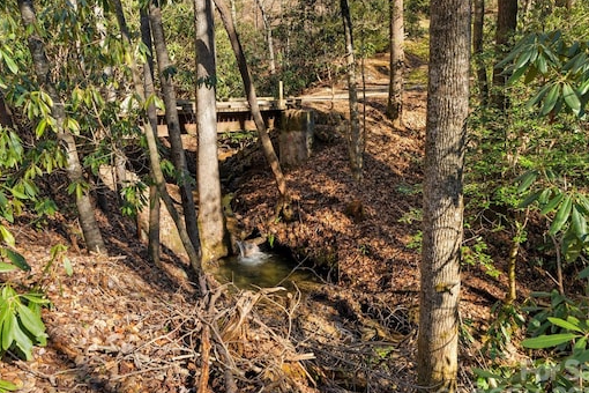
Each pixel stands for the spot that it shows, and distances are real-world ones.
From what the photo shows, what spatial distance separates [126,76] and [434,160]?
12.4 ft

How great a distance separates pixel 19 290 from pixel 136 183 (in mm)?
1718

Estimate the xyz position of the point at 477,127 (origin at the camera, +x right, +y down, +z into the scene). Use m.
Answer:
(2.72, -1.03, 6.39)

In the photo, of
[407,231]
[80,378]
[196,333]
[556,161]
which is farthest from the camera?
[407,231]

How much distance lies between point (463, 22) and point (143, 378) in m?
3.50

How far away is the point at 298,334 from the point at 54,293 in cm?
236

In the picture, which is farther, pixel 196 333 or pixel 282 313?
pixel 282 313

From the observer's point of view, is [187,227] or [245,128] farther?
[245,128]

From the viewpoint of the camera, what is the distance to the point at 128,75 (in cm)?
490

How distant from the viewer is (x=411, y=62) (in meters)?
20.4

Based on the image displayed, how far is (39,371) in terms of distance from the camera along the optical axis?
285cm

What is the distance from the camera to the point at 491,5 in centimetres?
2073

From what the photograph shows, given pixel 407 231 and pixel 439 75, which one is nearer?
pixel 439 75

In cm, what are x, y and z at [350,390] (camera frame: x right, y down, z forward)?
(46, 162, 361)

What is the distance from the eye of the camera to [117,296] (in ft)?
14.0

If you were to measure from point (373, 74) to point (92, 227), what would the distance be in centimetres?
1718

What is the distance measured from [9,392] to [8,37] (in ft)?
11.3

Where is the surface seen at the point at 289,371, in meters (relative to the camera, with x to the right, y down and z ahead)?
(-0.05, 1.33, 3.25)

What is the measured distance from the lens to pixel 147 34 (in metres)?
7.06

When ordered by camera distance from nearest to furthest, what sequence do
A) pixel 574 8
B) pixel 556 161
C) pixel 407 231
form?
pixel 556 161
pixel 574 8
pixel 407 231

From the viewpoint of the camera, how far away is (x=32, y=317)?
1607 mm

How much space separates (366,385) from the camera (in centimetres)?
366

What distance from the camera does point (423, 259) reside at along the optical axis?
3.56 metres
